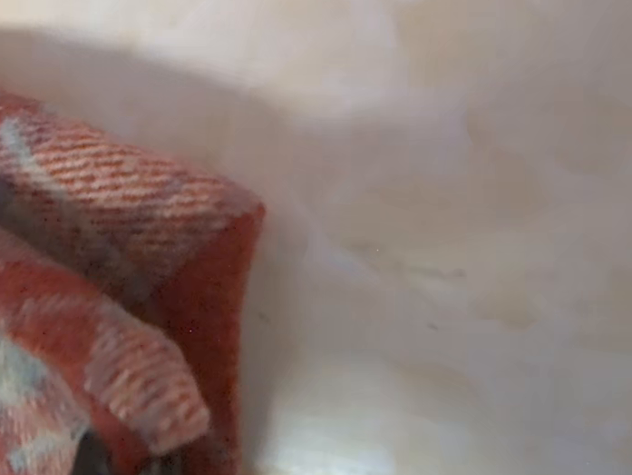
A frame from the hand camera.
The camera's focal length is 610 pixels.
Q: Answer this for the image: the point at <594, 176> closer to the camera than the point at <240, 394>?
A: yes
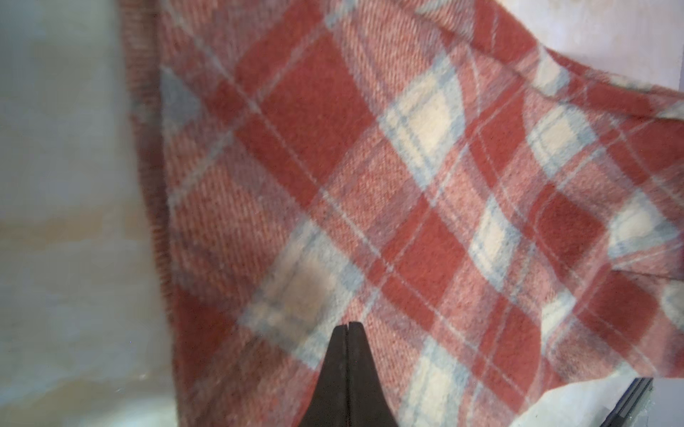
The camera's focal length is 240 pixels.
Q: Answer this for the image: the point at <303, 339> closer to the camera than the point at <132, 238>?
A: no
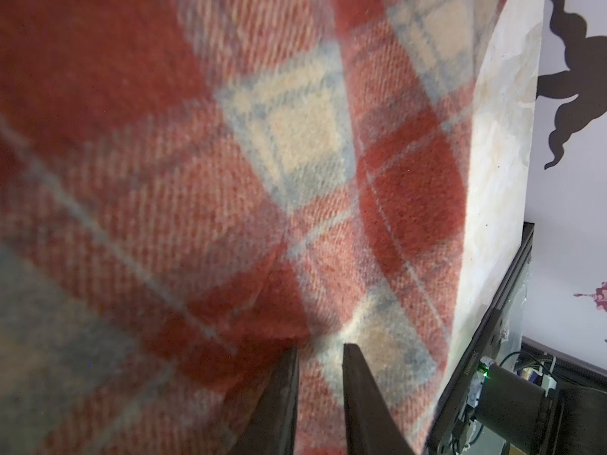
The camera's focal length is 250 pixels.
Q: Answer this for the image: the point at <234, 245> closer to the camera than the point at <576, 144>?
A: yes
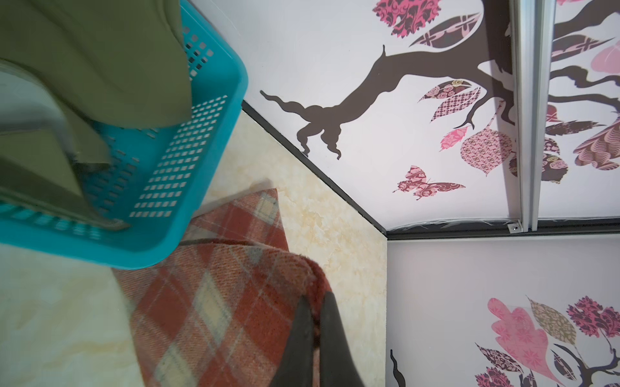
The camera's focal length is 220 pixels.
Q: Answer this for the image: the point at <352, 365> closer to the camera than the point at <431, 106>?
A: yes
